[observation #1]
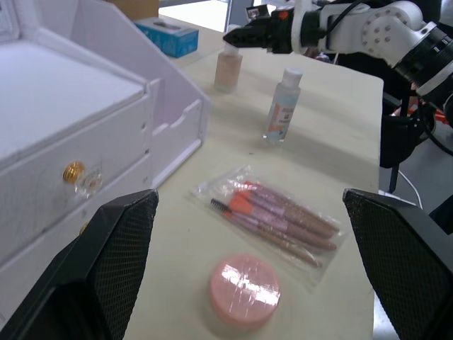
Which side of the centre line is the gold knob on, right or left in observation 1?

left

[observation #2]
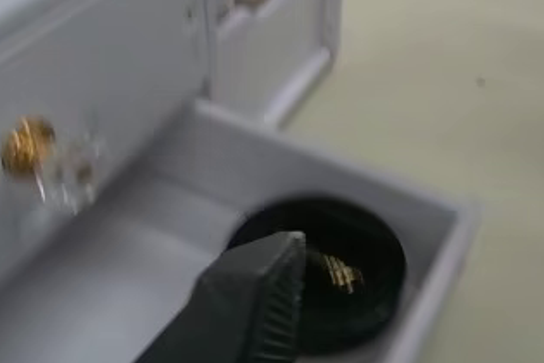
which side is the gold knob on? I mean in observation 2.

left

